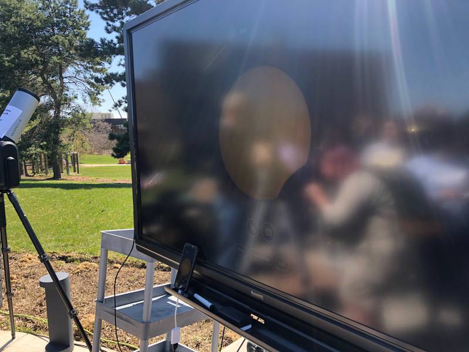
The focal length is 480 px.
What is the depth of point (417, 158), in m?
1.074
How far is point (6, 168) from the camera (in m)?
1.767
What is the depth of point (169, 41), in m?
1.374
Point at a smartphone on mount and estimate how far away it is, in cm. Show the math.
Pixel: (186, 268)
Edges: (180, 293), (191, 244)
Size in the image = √((191 - 180)² + (293 - 244)²) = 50 px
Physical size ≈ 14.0 cm
Depth = focal length · physical size / size in the image = 480 · 14.0 / 50 = 134.4 cm
